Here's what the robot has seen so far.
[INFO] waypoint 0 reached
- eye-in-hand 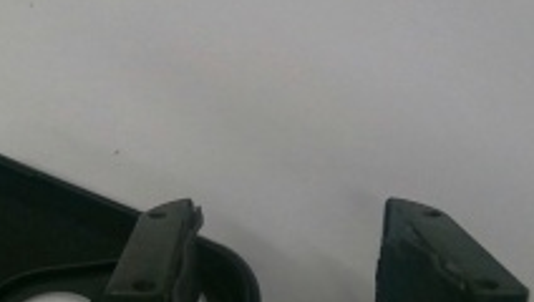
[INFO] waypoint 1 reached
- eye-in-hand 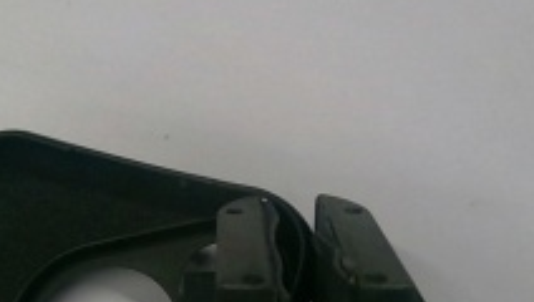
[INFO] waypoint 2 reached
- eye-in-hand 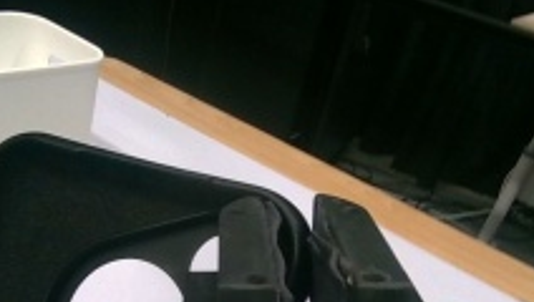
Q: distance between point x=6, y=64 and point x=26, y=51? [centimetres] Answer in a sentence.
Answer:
It's about 1.9 centimeters.
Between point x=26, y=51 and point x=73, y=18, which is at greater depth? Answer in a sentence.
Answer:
Point x=73, y=18 is further.
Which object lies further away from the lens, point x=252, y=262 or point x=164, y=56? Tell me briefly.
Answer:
Point x=164, y=56.
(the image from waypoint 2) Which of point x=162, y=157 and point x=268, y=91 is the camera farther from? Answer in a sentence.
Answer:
Point x=268, y=91 is more distant.
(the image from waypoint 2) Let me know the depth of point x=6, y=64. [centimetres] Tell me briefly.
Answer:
Somewhere near 41.9 centimeters.
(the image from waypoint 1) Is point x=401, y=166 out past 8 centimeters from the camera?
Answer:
yep
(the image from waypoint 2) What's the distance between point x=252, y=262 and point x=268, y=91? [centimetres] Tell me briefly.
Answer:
Estimated: 159.6 centimeters.
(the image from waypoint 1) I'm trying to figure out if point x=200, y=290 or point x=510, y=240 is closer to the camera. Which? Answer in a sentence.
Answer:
That would be point x=200, y=290.
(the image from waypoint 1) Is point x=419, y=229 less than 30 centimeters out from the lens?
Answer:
yep
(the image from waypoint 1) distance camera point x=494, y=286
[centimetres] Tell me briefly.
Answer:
12.1 centimeters, roughly.
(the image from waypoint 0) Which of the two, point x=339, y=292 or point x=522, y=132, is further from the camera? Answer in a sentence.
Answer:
That would be point x=522, y=132.
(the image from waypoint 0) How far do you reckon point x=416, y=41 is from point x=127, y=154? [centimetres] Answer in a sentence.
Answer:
I get 8.3 centimeters.
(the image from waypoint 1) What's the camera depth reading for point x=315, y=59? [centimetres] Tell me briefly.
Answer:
About 15.5 centimeters.
